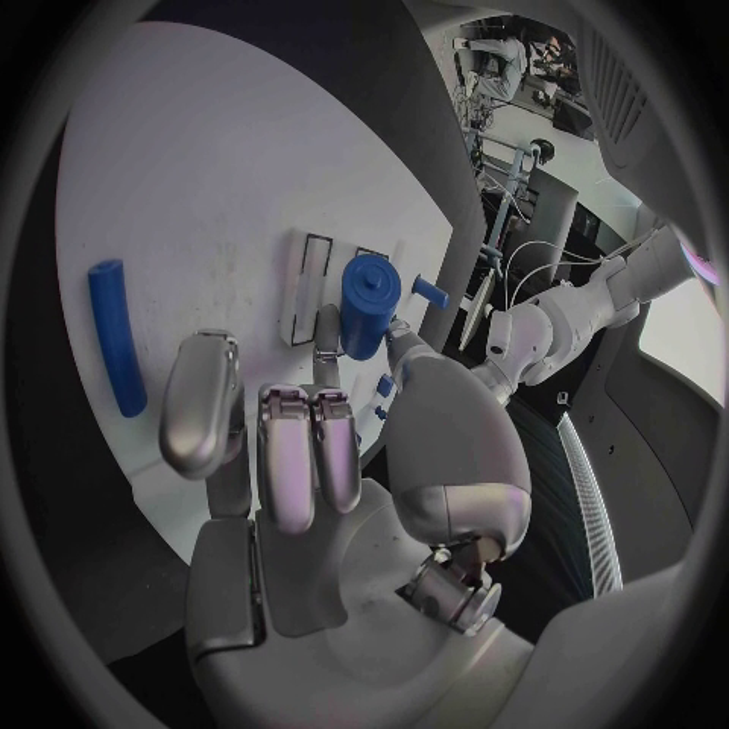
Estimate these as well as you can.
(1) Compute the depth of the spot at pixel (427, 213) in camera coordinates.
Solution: 8.0 in
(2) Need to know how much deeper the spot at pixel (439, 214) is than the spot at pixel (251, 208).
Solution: 6.1 in
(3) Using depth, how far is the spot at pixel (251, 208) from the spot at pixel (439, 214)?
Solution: 9.5 in
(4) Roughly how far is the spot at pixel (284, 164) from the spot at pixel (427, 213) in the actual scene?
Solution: 7.1 in
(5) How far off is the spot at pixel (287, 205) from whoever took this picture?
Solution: 3.6 in
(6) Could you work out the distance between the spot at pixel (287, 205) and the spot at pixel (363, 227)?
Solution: 2.6 in
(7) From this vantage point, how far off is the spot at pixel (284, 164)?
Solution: 3.1 in
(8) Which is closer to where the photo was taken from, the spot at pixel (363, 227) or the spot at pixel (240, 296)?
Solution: The spot at pixel (240, 296)
